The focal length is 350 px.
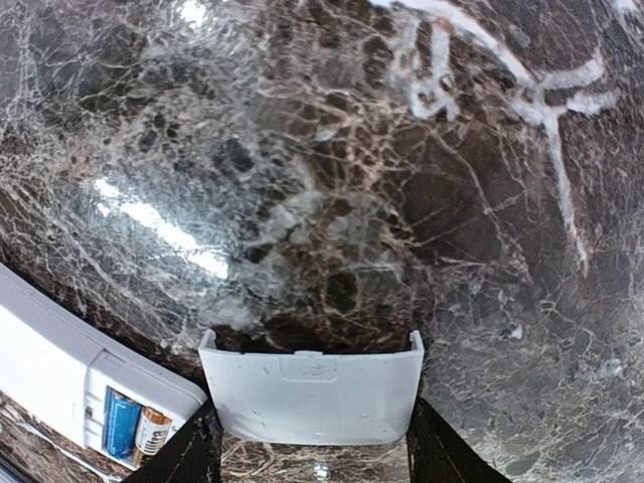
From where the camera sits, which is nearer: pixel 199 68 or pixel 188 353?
pixel 199 68

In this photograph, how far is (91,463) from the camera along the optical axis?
4.98 inches

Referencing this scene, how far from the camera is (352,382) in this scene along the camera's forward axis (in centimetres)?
7.9

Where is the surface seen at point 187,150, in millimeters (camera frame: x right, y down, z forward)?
(-28, -20, 71)

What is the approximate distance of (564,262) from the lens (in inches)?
2.94

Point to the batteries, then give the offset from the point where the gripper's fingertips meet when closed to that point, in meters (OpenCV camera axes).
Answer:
[131, 428], offset (-0.058, 0.008, -0.005)

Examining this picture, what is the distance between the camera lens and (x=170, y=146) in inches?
2.81

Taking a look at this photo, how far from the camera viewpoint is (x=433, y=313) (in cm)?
8.2

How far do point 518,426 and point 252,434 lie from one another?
9.3 centimetres

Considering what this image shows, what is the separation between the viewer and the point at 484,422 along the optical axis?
0.314ft

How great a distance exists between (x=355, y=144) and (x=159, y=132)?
0.044 m

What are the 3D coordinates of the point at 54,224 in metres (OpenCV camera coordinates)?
(-0.074, -0.005, 0.080)

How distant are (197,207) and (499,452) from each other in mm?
135

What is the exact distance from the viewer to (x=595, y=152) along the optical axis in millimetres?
64

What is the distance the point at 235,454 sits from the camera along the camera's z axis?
0.107 metres

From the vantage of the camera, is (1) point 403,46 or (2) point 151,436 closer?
(1) point 403,46
